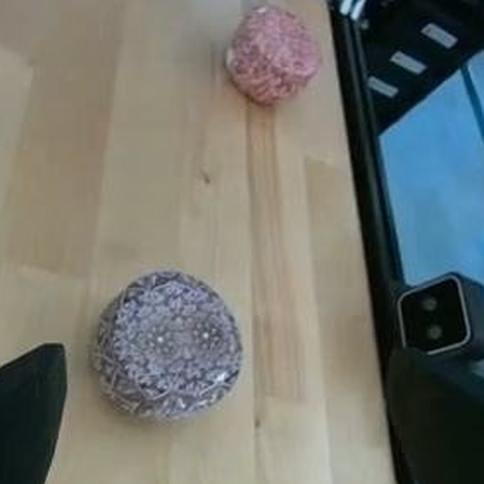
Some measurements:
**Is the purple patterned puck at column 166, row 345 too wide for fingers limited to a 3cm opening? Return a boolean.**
true

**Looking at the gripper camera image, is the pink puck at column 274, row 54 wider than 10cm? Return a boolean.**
false

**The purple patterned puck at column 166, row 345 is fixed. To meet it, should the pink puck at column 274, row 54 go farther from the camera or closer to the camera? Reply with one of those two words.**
closer

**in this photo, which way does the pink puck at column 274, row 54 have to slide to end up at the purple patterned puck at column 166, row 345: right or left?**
left

